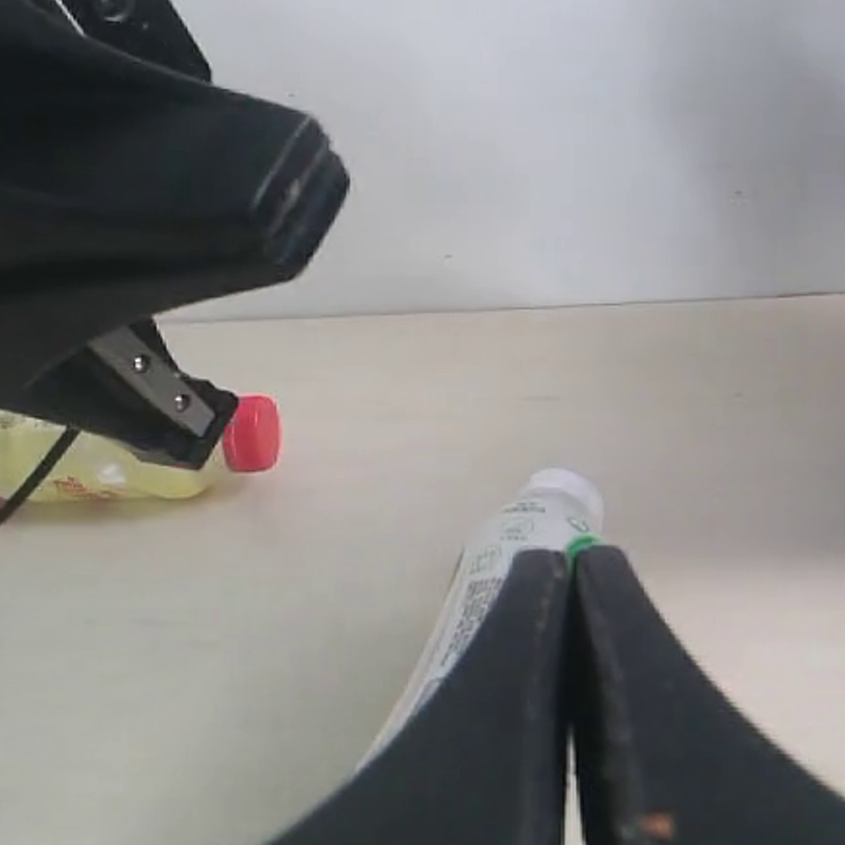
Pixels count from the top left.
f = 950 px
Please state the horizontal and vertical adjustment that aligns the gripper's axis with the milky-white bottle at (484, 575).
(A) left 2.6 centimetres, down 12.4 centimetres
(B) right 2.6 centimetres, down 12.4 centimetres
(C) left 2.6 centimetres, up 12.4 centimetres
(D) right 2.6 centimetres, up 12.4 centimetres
A
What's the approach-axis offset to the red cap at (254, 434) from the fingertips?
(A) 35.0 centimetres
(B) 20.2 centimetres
A
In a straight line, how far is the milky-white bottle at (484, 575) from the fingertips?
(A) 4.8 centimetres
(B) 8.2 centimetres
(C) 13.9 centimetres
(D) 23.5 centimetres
D
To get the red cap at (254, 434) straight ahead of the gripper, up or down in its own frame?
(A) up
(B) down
B
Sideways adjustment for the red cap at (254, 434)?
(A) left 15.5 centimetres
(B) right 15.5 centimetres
A
